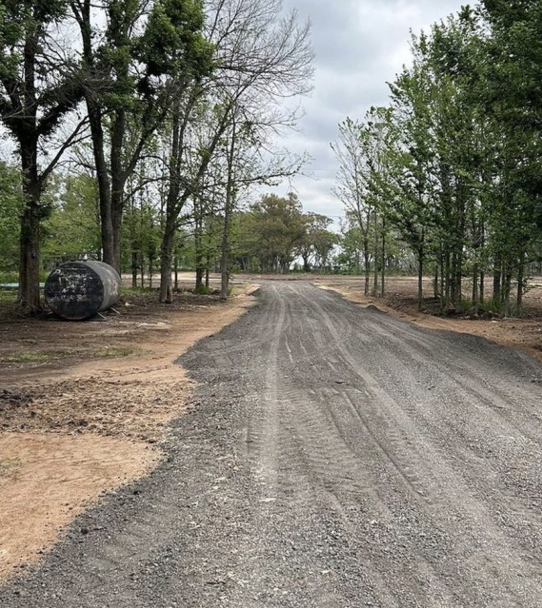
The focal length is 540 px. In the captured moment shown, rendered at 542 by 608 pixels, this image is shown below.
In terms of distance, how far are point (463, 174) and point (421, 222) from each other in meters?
3.63

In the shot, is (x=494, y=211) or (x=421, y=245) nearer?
(x=494, y=211)

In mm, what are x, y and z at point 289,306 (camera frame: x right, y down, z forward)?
(729, 57, 20901)

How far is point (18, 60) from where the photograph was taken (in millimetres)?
11081

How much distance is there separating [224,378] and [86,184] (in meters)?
22.8

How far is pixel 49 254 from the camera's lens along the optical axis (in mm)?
31696

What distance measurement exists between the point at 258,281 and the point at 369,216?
80.7ft

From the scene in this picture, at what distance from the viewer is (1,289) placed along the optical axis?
106 ft

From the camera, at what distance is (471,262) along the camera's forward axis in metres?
15.3

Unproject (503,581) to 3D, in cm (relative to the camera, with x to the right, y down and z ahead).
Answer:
(116, 138, 276)

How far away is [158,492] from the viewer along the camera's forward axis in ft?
13.3

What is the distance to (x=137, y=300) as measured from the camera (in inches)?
930

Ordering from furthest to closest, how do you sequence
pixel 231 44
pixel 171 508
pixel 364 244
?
pixel 364 244
pixel 231 44
pixel 171 508

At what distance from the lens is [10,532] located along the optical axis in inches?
141

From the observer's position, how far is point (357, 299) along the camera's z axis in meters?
26.6

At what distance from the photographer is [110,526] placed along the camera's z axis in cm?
359

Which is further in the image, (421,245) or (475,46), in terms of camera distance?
(421,245)

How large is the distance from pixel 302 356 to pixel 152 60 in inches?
434

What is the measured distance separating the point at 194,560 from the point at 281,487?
104cm

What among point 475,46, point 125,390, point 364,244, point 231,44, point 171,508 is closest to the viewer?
point 171,508

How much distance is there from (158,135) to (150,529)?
21906mm

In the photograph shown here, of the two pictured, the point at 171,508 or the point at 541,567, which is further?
the point at 171,508

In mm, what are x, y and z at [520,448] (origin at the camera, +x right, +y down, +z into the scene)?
(2161, 1240, 4656)
